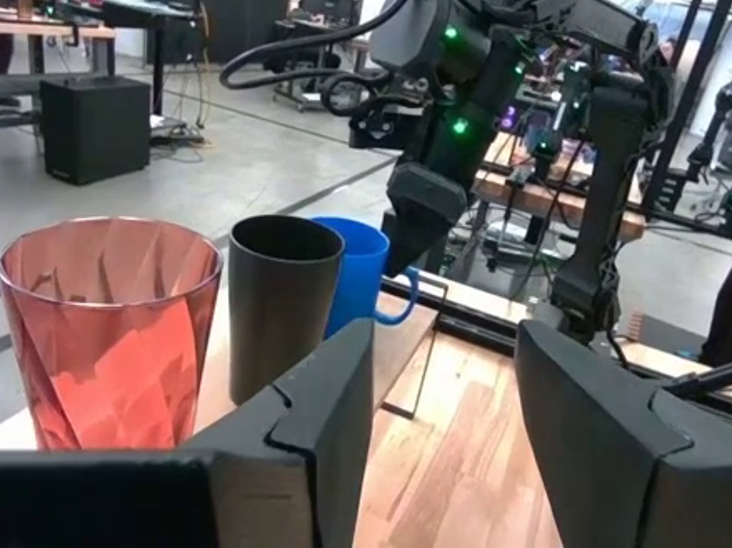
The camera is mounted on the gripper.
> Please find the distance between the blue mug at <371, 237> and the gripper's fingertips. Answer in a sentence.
Measured at the fingertips, my distance to the blue mug at <371, 237> is 407 millimetres.
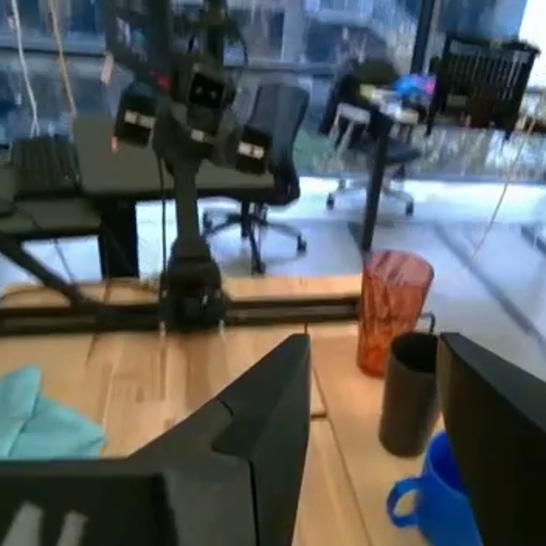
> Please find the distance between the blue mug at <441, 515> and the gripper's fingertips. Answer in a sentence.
Measured at the fingertips, my distance to the blue mug at <441, 515> is 401 millimetres.
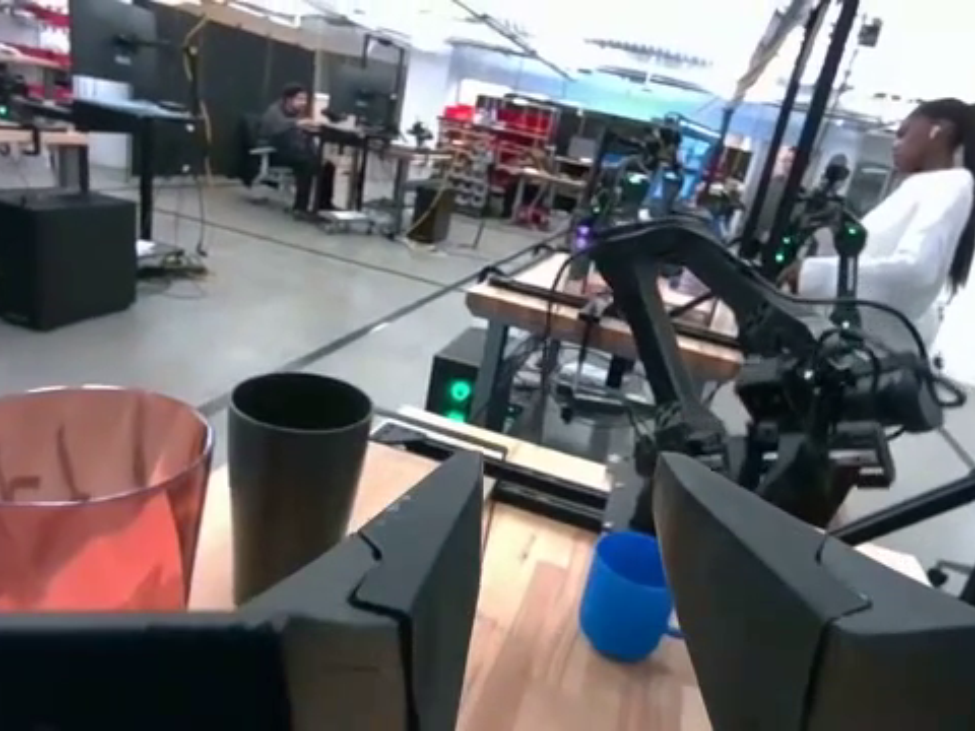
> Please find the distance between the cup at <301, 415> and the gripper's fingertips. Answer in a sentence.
Measured at the fingertips, my distance to the cup at <301, 415> is 319 millimetres.
